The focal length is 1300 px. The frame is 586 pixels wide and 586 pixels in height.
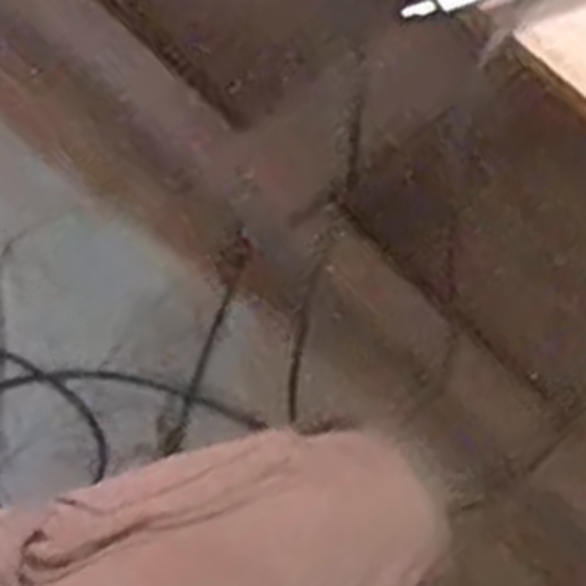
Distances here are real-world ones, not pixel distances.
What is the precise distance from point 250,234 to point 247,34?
200 millimetres

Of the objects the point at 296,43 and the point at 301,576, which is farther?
the point at 296,43

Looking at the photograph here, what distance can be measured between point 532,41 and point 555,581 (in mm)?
644

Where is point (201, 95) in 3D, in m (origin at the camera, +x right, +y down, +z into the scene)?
(-0.093, -0.199, 1.333)

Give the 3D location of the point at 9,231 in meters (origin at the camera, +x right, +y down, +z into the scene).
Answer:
(-0.293, -0.064, 1.340)

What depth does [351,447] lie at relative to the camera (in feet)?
2.430

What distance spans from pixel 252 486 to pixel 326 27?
0.708 m

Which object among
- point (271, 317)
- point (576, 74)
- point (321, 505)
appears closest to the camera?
point (576, 74)

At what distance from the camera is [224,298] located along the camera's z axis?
4.306 feet

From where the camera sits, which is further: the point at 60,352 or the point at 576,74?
the point at 60,352

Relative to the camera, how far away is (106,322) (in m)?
1.339

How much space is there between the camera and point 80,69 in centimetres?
136.0

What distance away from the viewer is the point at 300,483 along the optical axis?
2.313 feet

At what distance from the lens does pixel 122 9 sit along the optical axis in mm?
1343

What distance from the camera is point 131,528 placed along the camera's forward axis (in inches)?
25.80

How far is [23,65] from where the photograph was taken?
136.8 centimetres

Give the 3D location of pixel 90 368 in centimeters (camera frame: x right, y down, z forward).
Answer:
(-20.5, 7.7, 131.0)

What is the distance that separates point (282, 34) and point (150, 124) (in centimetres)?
16.1

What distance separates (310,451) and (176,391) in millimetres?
577

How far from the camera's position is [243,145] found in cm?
132.1

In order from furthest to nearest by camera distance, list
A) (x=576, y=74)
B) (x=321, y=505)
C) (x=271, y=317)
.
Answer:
(x=271, y=317)
(x=321, y=505)
(x=576, y=74)

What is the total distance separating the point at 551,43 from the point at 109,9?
2.645 ft

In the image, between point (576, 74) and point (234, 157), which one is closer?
point (576, 74)
